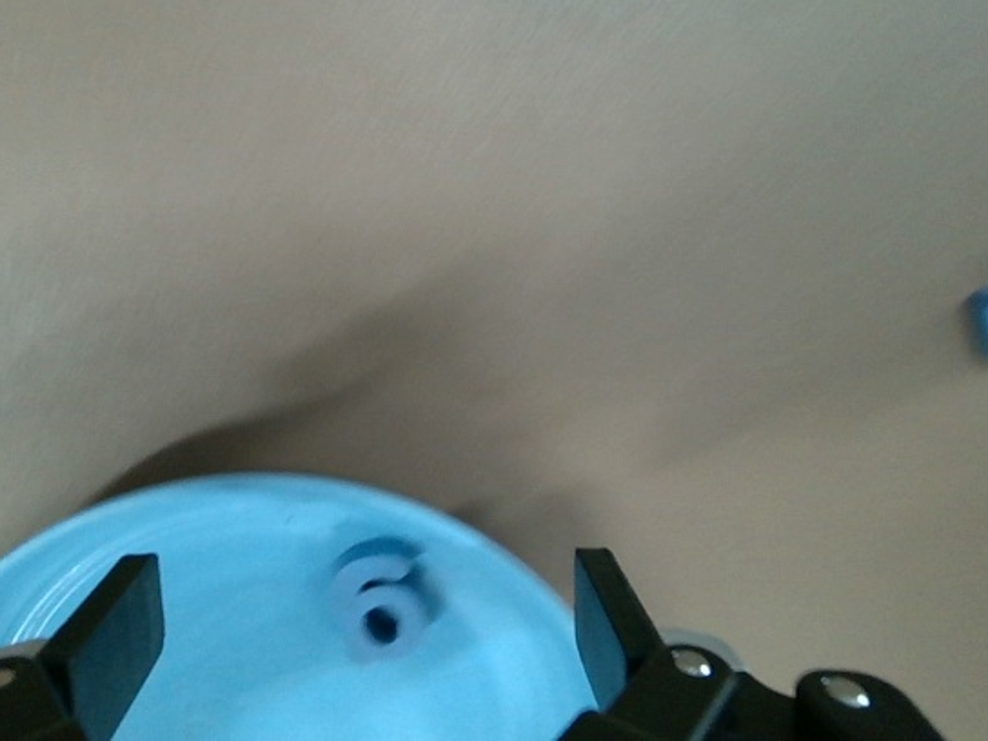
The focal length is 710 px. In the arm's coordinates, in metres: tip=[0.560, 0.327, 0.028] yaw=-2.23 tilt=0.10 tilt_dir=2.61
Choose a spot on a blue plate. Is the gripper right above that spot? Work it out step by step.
Blue plate: pixel (258, 663)
Where the gripper would land: (371, 511)
Error right in the image ≈ -0.034 m
Error up in the image ≈ -0.049 m
Image right, in the arm's axes = (cos(yaw), sin(yaw)) = (cos(-2.23), sin(-2.23)) = (-0.612, -0.790)
Image up, in the arm's axes = (-sin(yaw), cos(yaw)) = (0.790, -0.612)
Move = error right × image right + error up × image up = -0.034 × (-0.612, -0.790) + (-0.049) × (0.790, -0.612) = (-0.018, 0.057) m
Goal = tip + move = (0.560, 0.327) + (-0.018, 0.057) = (0.542, 0.384) m
Length of the move = √((-0.018)² + 0.057²) = 0.060 m
Lined up (within 0.02 m)? 0.060 ≥ 0.02, so no
